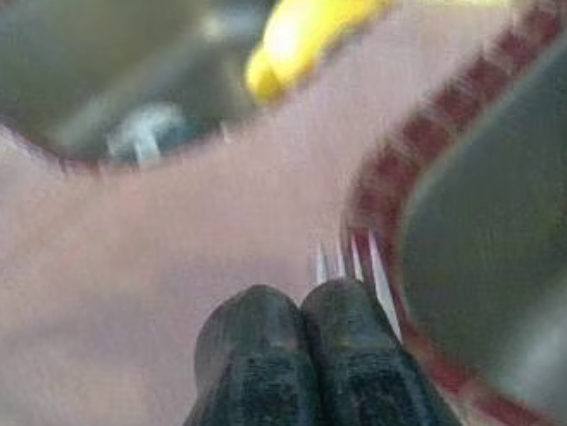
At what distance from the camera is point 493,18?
0.286 metres

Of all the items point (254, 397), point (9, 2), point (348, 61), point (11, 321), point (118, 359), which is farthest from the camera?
point (9, 2)

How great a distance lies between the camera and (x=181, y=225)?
0.259 metres

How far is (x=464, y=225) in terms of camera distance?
27.0 centimetres

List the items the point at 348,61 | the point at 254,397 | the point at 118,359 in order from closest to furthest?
1. the point at 254,397
2. the point at 118,359
3. the point at 348,61

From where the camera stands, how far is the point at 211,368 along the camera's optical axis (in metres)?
0.077

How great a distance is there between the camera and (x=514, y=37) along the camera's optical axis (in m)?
0.277

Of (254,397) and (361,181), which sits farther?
(361,181)

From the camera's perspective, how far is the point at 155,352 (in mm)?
213

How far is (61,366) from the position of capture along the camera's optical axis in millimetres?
223

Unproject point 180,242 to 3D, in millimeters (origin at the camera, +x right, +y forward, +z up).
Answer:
(-38, 251, -11)

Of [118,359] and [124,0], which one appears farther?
[124,0]

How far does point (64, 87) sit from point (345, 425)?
24.25 inches

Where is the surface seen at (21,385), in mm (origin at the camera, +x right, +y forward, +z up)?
(-87, 222, -57)

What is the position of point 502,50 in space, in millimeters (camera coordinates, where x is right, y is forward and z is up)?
(83, 274, 61)

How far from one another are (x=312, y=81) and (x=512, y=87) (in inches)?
3.18

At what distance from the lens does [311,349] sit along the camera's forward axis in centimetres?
8.1

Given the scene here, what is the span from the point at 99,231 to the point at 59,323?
4.6 cm

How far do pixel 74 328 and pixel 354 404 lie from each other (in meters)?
0.186

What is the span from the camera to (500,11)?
0.946 ft

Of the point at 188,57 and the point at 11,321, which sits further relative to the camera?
the point at 188,57

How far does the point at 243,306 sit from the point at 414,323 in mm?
126

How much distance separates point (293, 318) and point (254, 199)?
0.169 meters
